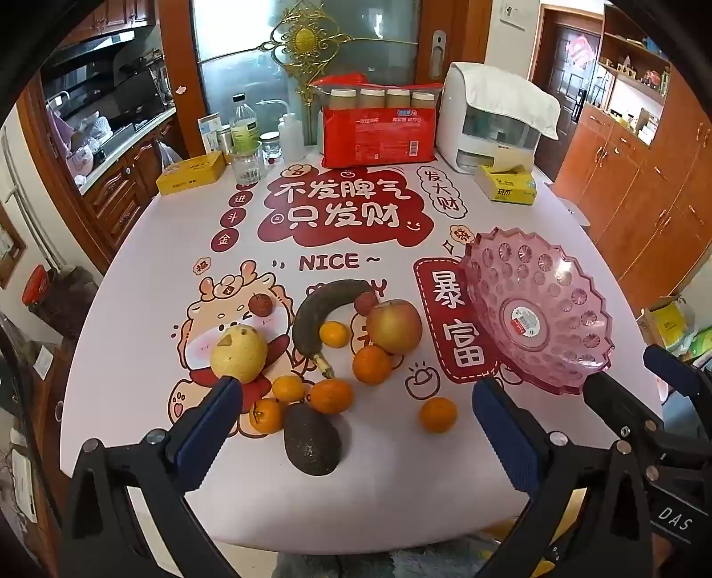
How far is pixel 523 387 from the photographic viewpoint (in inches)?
11.96

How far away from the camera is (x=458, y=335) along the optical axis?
35.1cm

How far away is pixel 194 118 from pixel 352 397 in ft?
2.700

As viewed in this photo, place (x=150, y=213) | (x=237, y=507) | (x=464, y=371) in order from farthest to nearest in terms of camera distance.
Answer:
(x=150, y=213), (x=464, y=371), (x=237, y=507)

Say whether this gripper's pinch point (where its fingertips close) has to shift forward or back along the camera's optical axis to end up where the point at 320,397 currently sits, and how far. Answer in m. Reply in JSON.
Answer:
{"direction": "forward", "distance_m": 0.138}

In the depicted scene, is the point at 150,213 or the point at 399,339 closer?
the point at 399,339

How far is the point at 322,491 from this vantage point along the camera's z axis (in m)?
0.239

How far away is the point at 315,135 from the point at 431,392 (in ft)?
2.430

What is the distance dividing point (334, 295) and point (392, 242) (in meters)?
0.159

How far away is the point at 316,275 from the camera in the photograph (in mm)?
406

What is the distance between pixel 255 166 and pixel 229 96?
28.6 cm

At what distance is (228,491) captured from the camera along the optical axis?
22.8cm

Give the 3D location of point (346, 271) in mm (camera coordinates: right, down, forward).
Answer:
(-12, -45, 411)

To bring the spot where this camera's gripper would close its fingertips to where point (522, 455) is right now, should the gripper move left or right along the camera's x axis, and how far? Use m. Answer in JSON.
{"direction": "right", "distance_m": 0.053}

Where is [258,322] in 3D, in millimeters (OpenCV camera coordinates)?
(-130, 29, 358)

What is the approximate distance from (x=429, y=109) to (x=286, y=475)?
0.746 meters

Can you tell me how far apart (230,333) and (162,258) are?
29.6cm

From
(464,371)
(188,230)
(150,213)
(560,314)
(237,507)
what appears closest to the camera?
(237,507)

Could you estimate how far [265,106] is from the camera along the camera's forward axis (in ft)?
1.802

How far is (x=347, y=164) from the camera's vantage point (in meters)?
0.584

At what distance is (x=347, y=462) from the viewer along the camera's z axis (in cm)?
25.9

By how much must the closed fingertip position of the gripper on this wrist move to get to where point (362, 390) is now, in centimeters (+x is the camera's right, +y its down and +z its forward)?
(1.0, 6.9, 17.8)

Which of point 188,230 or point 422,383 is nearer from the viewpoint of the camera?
point 422,383

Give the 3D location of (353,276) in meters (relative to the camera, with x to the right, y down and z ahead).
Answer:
(-0.002, -0.038, 0.406)

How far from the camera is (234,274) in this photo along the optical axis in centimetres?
40.6

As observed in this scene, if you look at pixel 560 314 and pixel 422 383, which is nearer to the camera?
pixel 422 383

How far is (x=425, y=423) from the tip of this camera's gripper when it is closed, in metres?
0.180
